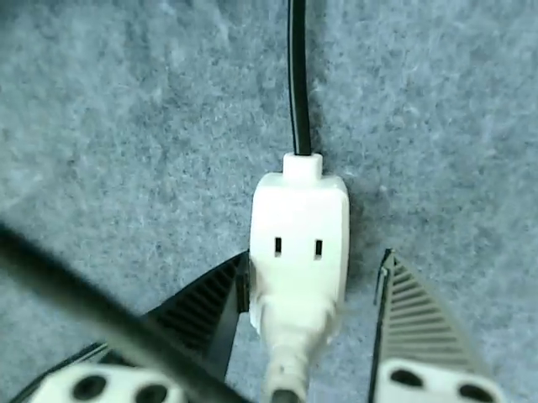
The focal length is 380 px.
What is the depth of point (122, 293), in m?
0.145
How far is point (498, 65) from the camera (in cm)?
11.0
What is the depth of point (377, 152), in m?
0.121
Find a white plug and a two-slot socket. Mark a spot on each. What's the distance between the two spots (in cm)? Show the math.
White plug: pixel (299, 227), depth ~ 11.2 cm
Two-slot socket: pixel (318, 251), depth ~ 11.4 cm
Gap in the image plane ~ 0.9 cm
Depth gap = 11.4 - 11.2 = 0.2 cm
Distance = sqrt(gap in the image plane**2 + depth gap**2) = sqrt(0.9**2 + 0.2**2) = 0.9 cm
